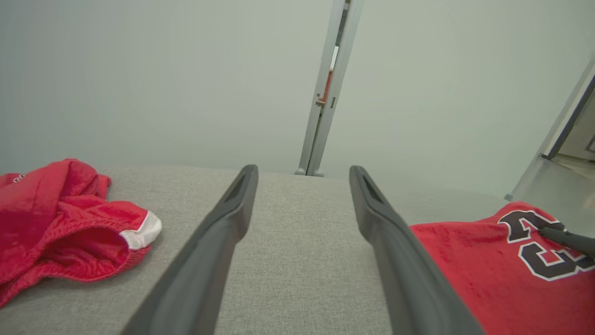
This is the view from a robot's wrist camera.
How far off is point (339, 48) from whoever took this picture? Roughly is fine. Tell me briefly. It's about 67 cm away.
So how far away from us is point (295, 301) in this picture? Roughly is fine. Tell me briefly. Looks like 23 cm.
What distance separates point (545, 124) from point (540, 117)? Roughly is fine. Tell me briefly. They're about 6 cm apart.
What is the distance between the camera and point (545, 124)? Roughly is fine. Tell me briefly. Point (545, 124) sits about 90 cm away.
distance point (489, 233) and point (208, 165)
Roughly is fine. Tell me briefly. Just about 71 cm.
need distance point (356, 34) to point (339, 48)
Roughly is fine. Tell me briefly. Roughly 6 cm in a straight line.
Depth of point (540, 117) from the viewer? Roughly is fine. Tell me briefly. It's 88 cm away.
